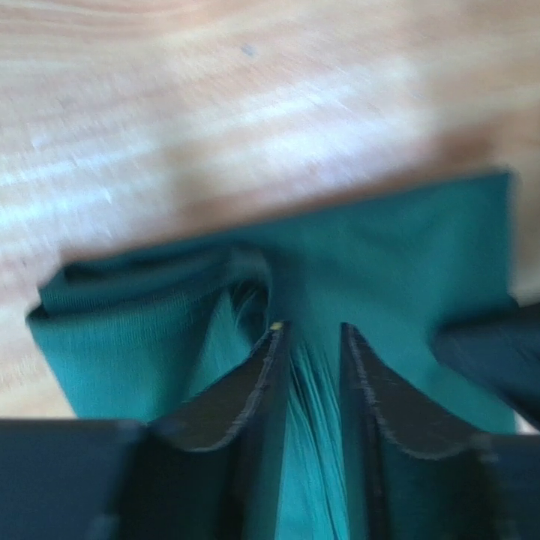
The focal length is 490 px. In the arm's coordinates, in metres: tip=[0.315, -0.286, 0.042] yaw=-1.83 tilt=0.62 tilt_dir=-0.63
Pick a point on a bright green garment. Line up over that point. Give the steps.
Bright green garment: at (151, 317)
Where the gripper would land: (297, 306)
Gap right in the picture ≈ -0.049 m
Gap up in the picture ≈ 0.004 m
Picture right, in the arm's axes = (cos(yaw), sin(yaw)) = (cos(-1.83), sin(-1.83)) = (-0.256, -0.967)
Picture up, in the arm's axes = (-sin(yaw), cos(yaw)) = (0.967, -0.256)
Move = gap right · picture right + gap up · picture up = -0.049 · (-0.256, -0.967) + 0.004 · (0.967, -0.256) = (0.016, 0.046) m
New position = tip + move = (0.315, -0.286) + (0.016, 0.046) = (0.331, -0.240) m
Length of the move = √(0.016² + 0.046²) = 0.049 m
Lined up to begin with (within 0.02 m)? 0.049 ≥ 0.02, so no
